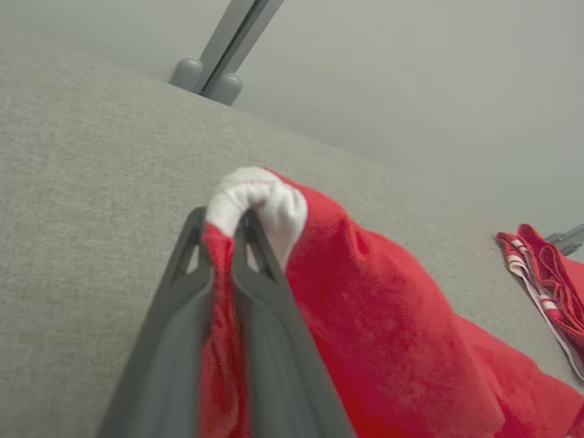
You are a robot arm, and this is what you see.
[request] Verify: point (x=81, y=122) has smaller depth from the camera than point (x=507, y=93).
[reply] yes
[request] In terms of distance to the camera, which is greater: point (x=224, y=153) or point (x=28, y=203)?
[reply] point (x=224, y=153)
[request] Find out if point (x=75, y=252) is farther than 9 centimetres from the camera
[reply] yes
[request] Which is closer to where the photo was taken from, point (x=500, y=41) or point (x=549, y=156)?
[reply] point (x=500, y=41)
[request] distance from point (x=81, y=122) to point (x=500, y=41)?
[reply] 65.9 centimetres
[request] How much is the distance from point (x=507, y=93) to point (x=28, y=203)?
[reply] 78.8 centimetres
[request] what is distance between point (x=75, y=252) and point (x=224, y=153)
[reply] 14.1 centimetres
